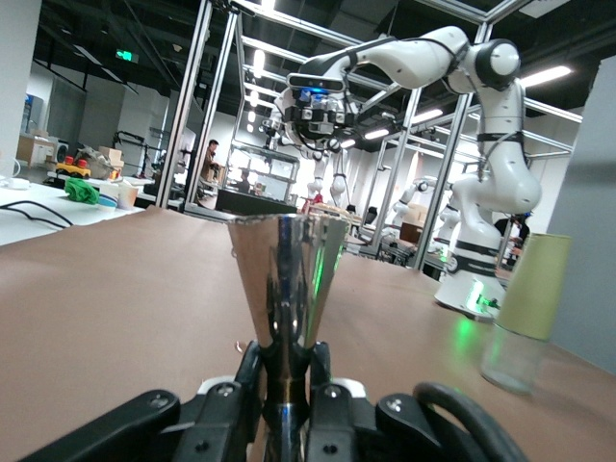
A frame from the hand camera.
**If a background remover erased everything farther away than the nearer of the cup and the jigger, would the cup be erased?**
yes

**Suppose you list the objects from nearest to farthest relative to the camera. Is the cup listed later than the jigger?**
yes

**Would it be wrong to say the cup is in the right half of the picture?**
no

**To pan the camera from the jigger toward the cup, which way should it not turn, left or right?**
left

